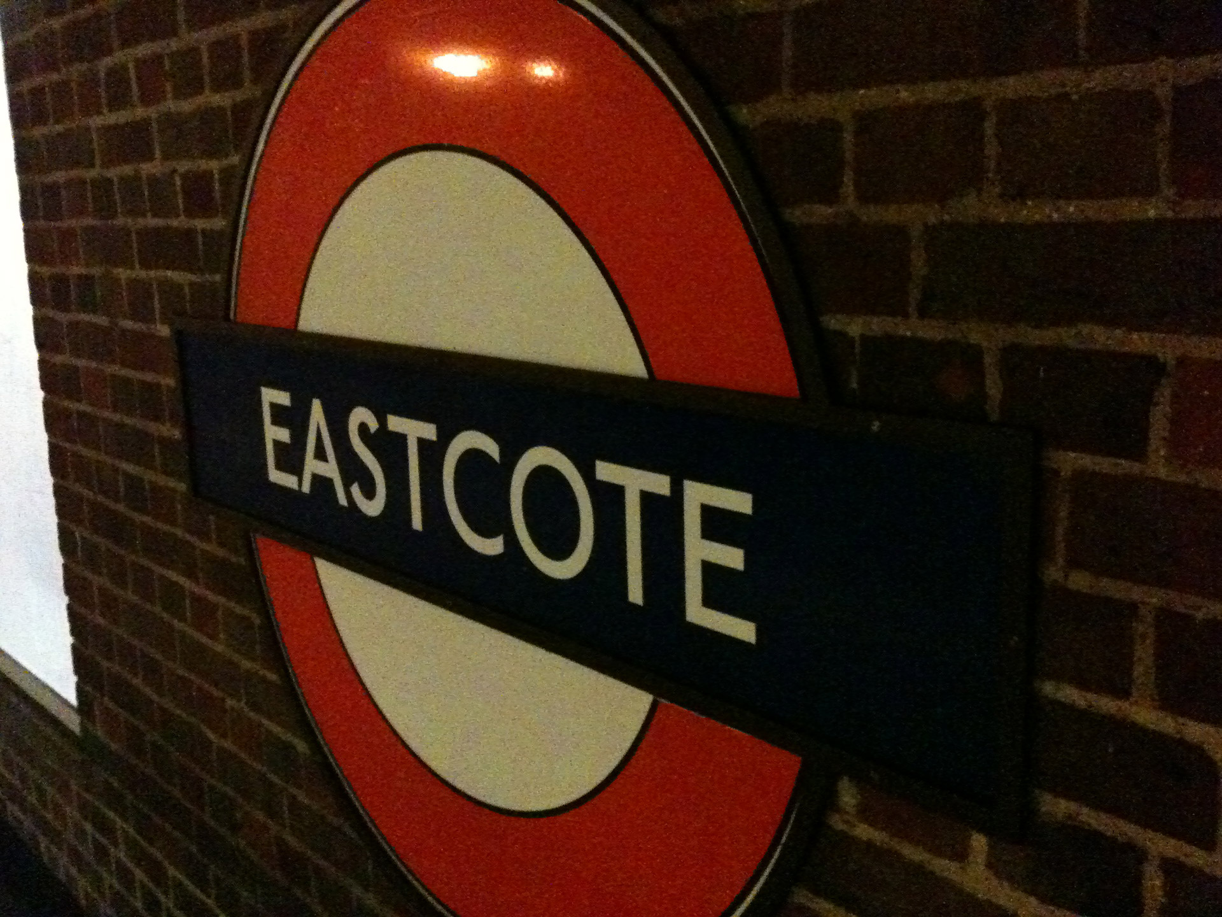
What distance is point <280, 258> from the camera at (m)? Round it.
~1.69 m
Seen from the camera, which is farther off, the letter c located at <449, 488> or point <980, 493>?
the letter c located at <449, 488>
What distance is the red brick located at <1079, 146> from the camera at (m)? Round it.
~1.10 m
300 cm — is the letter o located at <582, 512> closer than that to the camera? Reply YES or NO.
YES
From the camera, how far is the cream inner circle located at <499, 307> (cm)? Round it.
~143 cm
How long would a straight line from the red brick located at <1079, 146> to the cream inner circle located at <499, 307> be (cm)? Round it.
~54 cm
